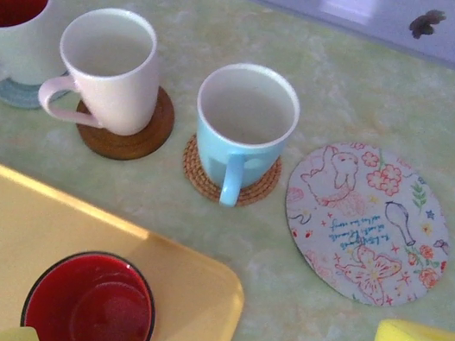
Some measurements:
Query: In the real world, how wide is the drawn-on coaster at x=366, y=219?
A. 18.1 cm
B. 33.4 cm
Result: A
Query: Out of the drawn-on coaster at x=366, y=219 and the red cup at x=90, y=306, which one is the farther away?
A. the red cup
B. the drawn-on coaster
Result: B
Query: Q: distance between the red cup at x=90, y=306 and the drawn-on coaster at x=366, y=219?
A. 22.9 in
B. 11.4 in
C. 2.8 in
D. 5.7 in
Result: B
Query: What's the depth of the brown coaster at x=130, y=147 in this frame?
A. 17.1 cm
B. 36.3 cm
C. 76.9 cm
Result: B
